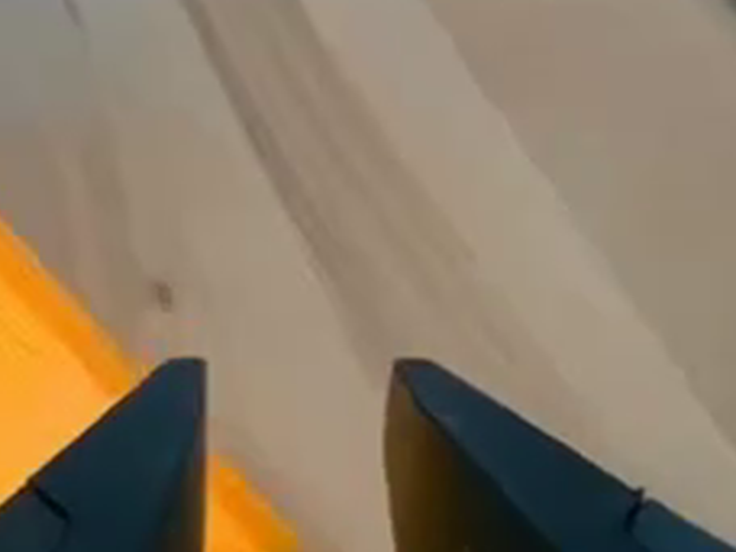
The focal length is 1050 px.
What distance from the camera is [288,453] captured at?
0.190m

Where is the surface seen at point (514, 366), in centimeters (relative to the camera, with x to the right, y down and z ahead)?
(2.5, 1.6, 18.9)

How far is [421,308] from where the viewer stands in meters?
0.198

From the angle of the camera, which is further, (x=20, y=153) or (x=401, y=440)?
(x=20, y=153)

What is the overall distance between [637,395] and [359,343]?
0.160 ft

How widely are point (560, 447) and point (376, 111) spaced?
5.66 inches

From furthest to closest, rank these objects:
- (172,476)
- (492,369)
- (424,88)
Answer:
1. (424,88)
2. (492,369)
3. (172,476)

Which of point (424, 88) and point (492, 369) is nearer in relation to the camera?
point (492, 369)

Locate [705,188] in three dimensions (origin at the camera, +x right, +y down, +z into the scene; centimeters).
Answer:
(5.9, -1.6, 19.6)

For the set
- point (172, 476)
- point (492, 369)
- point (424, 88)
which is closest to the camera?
point (172, 476)

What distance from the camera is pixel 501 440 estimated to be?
3.42 inches

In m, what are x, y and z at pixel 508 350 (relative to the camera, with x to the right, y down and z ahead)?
(0.024, 0.013, 0.190)

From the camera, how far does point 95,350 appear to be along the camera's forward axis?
20.9 centimetres

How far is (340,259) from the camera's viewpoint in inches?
8.13

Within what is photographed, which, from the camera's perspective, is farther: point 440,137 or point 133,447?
point 440,137

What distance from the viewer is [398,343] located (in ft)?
0.641

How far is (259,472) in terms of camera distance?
19.0 centimetres

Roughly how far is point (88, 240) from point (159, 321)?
0.029 m

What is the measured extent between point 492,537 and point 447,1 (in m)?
0.172

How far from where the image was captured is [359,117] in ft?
0.727

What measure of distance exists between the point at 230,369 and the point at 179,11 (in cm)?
9.8

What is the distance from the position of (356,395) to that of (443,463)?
10.7 cm

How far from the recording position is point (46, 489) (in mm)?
71
